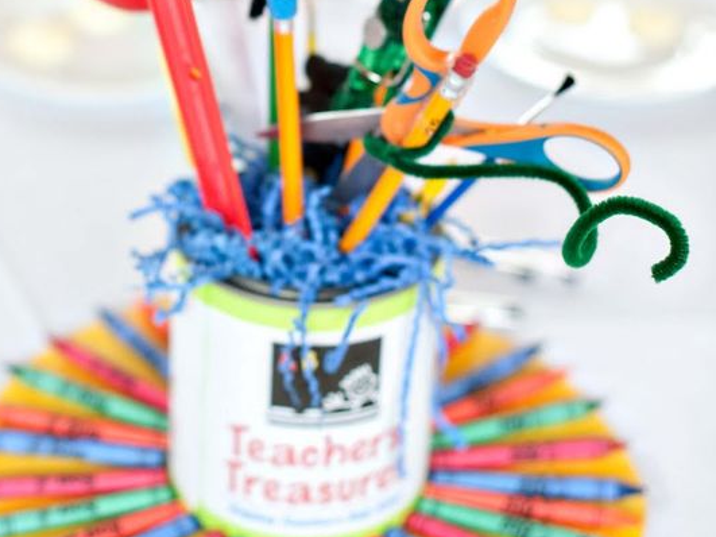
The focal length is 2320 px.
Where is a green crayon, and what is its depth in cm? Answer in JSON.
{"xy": [522, 530], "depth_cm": 99.3}
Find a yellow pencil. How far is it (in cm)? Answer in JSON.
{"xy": [286, 82], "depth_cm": 91.3}
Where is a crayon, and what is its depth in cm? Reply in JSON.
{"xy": [534, 506], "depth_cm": 100.3}
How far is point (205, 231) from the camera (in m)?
0.950
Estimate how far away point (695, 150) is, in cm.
129.9
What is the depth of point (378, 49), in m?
0.948
